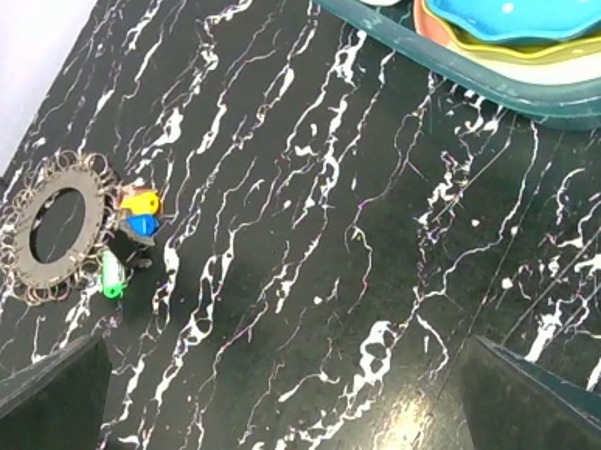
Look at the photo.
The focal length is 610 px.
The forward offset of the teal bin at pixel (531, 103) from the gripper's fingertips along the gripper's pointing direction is 7.9 inches.
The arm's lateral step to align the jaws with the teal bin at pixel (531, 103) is 5.3 inches to the right.
